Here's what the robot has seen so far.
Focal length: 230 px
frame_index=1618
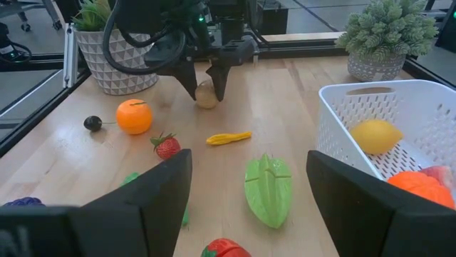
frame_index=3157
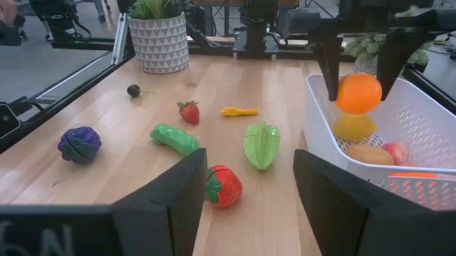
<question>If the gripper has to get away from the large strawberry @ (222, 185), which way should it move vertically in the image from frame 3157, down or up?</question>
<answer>up</answer>
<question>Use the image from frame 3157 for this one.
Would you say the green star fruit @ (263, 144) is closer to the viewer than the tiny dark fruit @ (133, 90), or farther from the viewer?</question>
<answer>closer</answer>
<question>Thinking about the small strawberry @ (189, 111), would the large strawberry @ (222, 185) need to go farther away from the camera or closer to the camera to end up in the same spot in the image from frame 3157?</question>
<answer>farther</answer>
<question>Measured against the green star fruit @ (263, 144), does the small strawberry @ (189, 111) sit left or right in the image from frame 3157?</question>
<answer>left</answer>
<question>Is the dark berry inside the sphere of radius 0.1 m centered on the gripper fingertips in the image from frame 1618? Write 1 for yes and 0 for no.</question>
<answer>0</answer>
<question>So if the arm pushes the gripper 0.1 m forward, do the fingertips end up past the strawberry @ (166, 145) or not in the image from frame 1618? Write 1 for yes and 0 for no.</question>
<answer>0</answer>
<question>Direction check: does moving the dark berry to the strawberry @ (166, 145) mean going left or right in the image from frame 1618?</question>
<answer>right</answer>
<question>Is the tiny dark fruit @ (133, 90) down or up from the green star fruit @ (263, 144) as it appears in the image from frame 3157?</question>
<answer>up</answer>
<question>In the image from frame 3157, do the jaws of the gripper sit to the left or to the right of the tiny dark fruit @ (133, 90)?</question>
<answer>right</answer>
